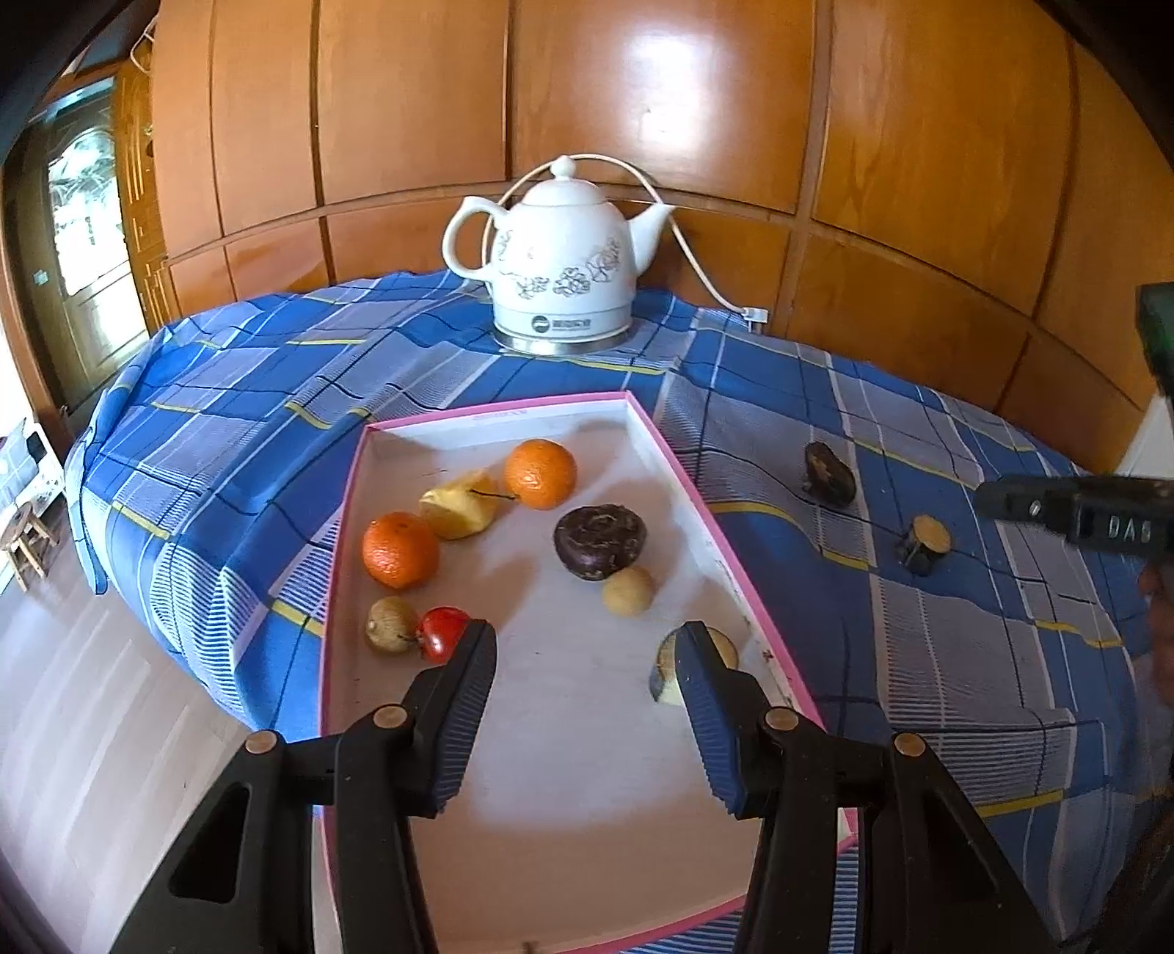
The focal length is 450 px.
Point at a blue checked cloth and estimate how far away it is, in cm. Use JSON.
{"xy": [918, 654], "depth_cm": 19.6}
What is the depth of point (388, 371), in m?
0.387
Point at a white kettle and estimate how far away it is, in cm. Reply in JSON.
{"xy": [558, 257], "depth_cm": 35.8}
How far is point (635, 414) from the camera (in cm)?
29.8
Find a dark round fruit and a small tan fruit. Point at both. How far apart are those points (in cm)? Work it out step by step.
Dark round fruit: at (599, 541), depth ≈ 21.4 cm
Small tan fruit: at (628, 591), depth ≈ 20.0 cm
Offset in the image plane ≈ 2.5 cm
Depth offset = 21.4 - 20.0 = 1.4 cm
Total distance = √(offset in the image plane² + depth offset²) = √(2.5² + 1.4²) = 2.9 cm
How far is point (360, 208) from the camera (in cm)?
55.7
